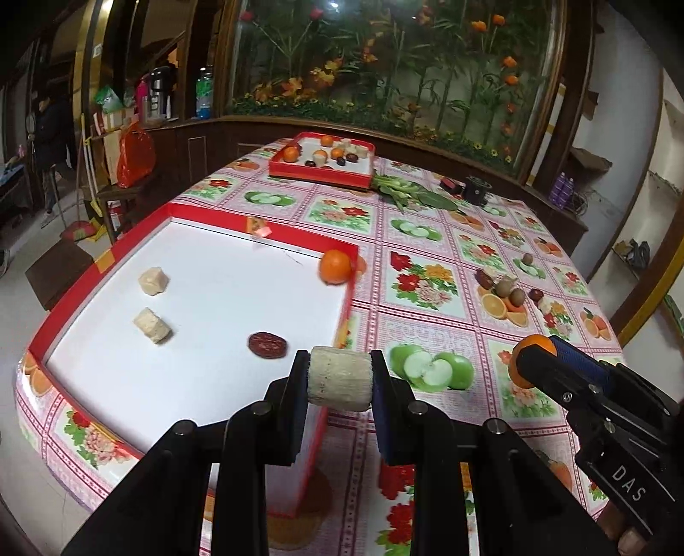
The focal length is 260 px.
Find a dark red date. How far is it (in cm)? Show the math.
Location: (267, 344)
Endpoints: (264, 359), (270, 333)
Apparent span = √((270 − 264)² + (359 − 333)²) = 27 px
True span ≈ 1.9 cm
Distance = focal length × true span / apparent span = 260 × 1.9 / 27 = 18.3 cm
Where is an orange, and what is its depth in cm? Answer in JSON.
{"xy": [336, 266], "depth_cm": 23.9}
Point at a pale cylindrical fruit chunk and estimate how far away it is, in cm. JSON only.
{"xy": [341, 380], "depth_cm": 10.5}
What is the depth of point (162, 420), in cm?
12.7
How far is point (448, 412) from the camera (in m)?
0.176
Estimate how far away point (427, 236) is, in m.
0.364
